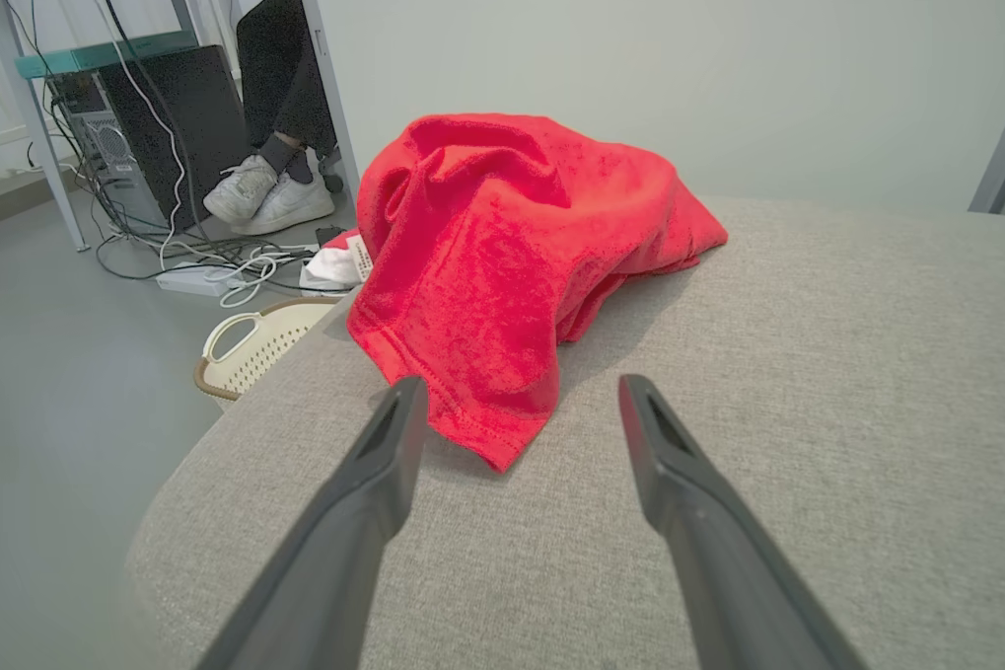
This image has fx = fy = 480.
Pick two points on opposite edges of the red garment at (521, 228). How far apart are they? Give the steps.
Real size ≈ 17.3 cm
Opposite edges: (383, 372), (604, 143)
Size in the image = √((604 − 383)² + (372 − 143)²) = 318 px
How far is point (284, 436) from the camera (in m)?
0.235
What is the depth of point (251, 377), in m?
0.635
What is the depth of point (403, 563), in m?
0.180
